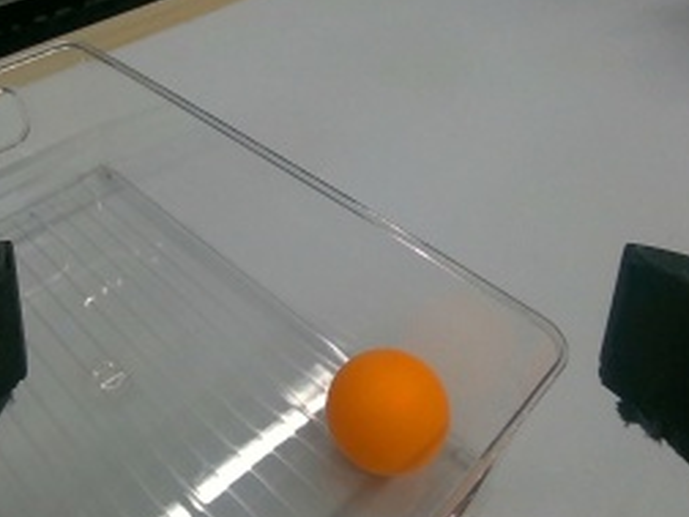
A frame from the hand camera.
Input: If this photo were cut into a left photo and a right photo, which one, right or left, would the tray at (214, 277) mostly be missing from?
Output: right
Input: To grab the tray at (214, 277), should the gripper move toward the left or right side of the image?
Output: left
